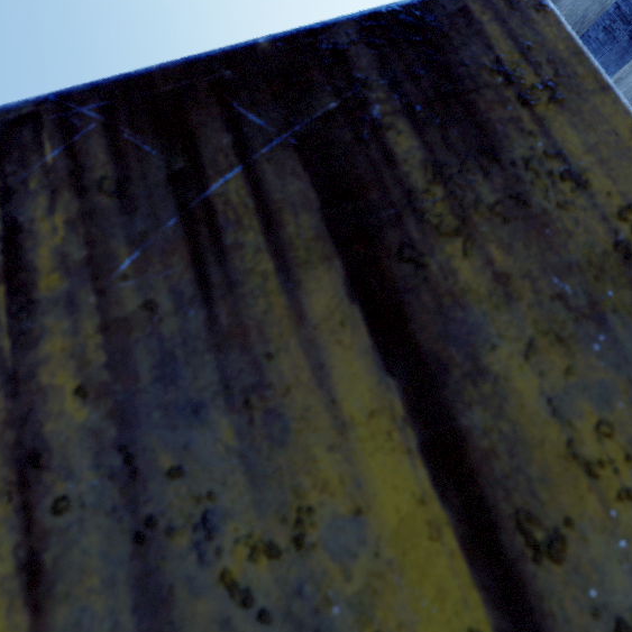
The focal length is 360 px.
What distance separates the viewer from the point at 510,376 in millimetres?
266

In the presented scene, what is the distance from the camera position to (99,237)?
1.04 feet

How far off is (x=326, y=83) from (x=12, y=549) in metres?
0.45

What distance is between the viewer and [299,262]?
301 mm

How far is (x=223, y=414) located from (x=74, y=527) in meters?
0.12

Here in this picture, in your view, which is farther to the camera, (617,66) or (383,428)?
(617,66)

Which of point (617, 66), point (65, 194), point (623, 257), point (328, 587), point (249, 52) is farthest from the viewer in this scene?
point (617, 66)

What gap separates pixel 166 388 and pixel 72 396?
70 millimetres

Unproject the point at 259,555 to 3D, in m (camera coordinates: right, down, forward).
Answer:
(-0.04, 0.16, 0.24)

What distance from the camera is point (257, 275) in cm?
30

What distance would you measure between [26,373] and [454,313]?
334mm

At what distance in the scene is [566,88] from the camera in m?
0.34

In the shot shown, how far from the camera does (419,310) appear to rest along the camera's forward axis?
0.93ft

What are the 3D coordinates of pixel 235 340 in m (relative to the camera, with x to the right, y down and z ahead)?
(-0.06, 0.02, 0.29)

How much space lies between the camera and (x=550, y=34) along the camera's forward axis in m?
0.36

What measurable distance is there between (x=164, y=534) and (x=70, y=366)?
144mm

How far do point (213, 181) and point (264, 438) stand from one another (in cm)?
23

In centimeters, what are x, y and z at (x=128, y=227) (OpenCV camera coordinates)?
(-16, -8, 32)

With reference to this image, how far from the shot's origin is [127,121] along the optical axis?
350mm

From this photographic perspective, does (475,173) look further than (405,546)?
Yes

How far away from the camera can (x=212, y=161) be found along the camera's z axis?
0.33 m

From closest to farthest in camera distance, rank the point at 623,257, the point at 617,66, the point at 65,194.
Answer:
the point at 623,257 < the point at 65,194 < the point at 617,66

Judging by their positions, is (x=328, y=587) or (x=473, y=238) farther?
(x=473, y=238)
